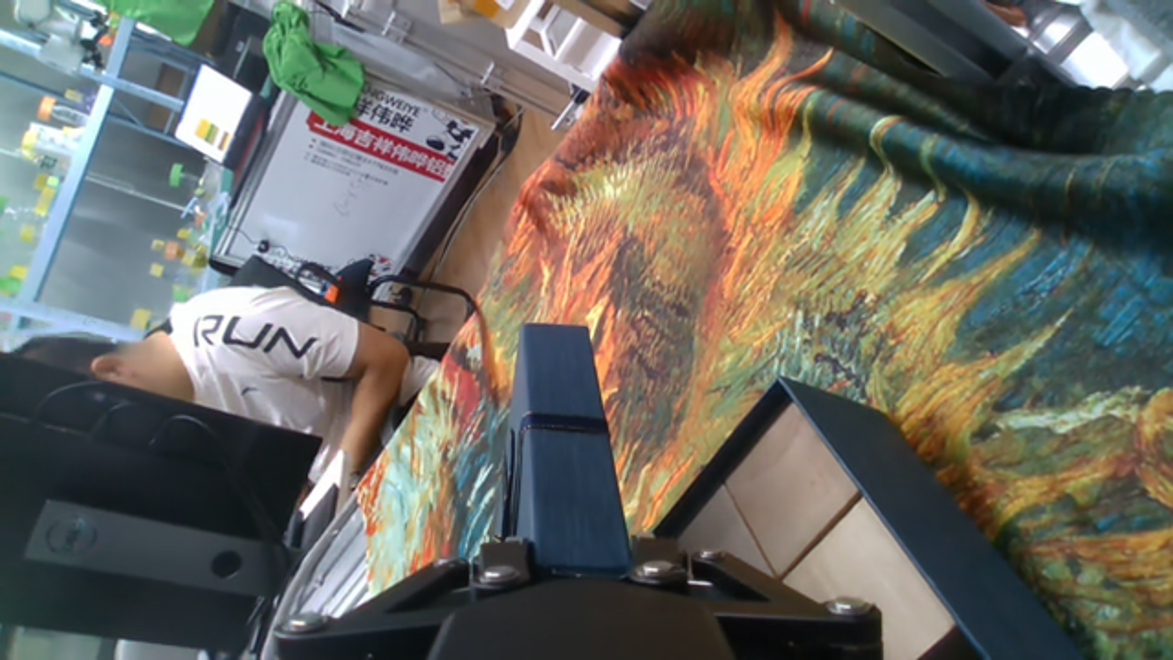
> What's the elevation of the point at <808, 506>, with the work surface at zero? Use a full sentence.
The point at <808, 506> is 2.5 inches above the work surface.
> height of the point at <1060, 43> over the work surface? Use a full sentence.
Relative to the work surface, the height of the point at <1060, 43> is 0.0 inches.
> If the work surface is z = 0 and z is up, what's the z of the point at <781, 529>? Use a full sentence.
Relative to the work surface, the height of the point at <781, 529> is 2.5 inches.
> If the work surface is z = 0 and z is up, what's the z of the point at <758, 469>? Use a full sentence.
The point at <758, 469> is 2.5 inches above the work surface.
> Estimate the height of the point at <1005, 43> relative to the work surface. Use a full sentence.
Relative to the work surface, the height of the point at <1005, 43> is 1.9 inches.
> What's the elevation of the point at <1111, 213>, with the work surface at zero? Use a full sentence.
Relative to the work surface, the height of the point at <1111, 213> is 1.0 inches.
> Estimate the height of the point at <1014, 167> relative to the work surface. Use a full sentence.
Measured up from the work surface, the point at <1014, 167> is at 1.4 inches.
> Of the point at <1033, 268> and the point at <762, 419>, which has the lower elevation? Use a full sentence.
Of the point at <1033, 268> and the point at <762, 419>, the point at <1033, 268> is lower.
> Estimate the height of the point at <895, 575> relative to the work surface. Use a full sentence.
The point at <895, 575> is 2.4 inches above the work surface.
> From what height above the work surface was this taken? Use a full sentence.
The camera is 13.6 inches above the work surface.
